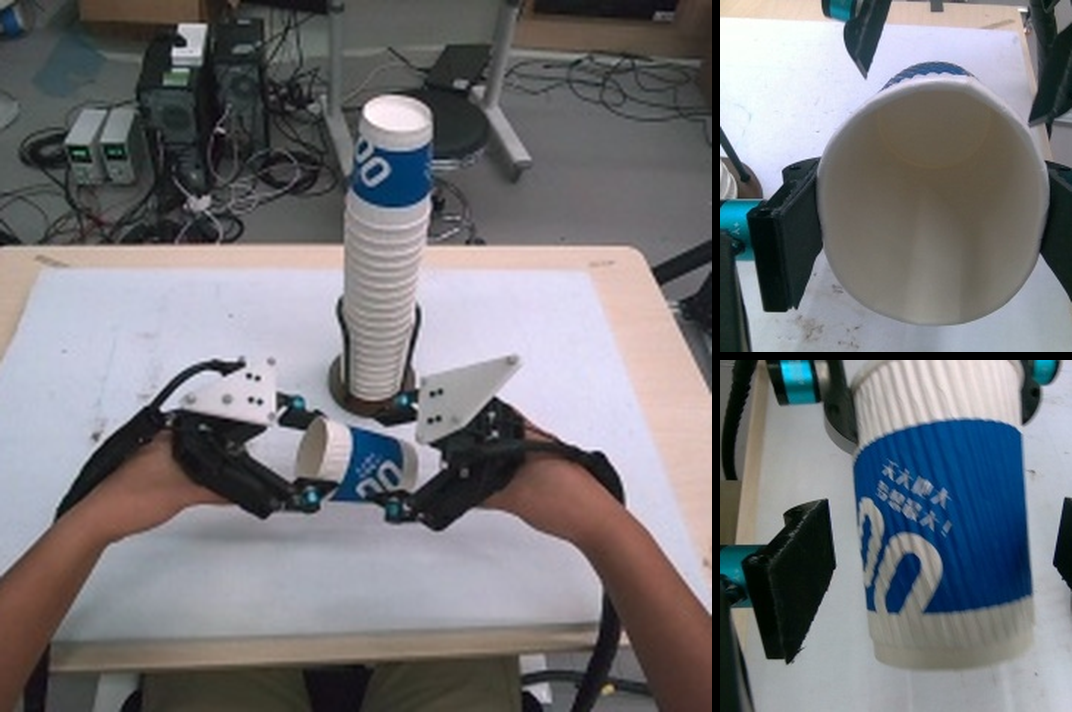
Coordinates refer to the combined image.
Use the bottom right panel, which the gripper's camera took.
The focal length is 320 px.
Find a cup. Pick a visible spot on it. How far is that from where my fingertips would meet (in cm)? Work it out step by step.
Where the fingertips would meet: pixel (944, 554), depth ≈ 11.2 cm
Cup: pixel (939, 542), depth ≈ 8.6 cm
Ahead = object depth - fingertip depth = 8.6 - 11.2 = -2.6 cm
Right of the fingertips ≈ -0.4 cm
Down from the fingertips ≈ -0.5 cm
Straight-line distance = √(ahead² + right² + down²) = √((-2.6)² + (-0.4)² + (-0.5)²) = 2.7 cm
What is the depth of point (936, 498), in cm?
8.4
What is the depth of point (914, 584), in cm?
8.8
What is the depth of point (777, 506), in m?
0.26
